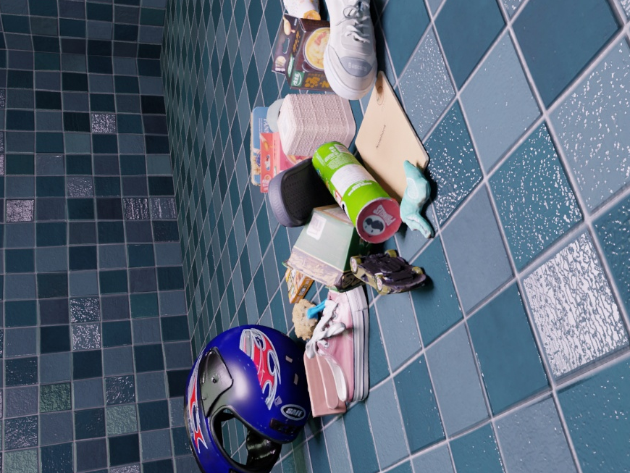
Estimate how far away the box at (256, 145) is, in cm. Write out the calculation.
Opposite edges: (262, 106), (262, 192)
Real size parallel to the image plane ≈ 18.8 cm
Apparent size = 192 - 106 = 86 px
Focal length ≈ 660 px
Distance = focal length × real size / apparent size = 660 × 18.8 / 86 = 144.3 cm
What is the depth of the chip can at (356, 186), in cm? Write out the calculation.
Opposite edges: (325, 142), (389, 238)
Real size parallel to the image plane ≈ 17.9 cm
Apparent size = √((389 - 325)² + (238 - 142)²) = 115 px
Distance = focal length × real size / apparent size = 660 × 17.9 / 115 = 102.7 cm
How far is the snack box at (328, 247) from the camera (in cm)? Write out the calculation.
Opposite edges: (341, 208), (305, 275)
Real size parallel to the image plane ≈ 12.0 cm
Apparent size = √((341 - 305)² + (275 - 208)²) = 76 px
Distance = focal length × real size / apparent size = 660 × 12.0 / 76 = 104.2 cm
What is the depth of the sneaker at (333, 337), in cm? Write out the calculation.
Opposite edges: (340, 291), (342, 401)
Real size parallel to the image plane ≈ 18.7 cm
Apparent size = √((342 - 340)² + (401 - 291)²) = 110 px
Distance = focal length × real size / apparent size = 660 × 18.7 / 110 = 112.2 cm
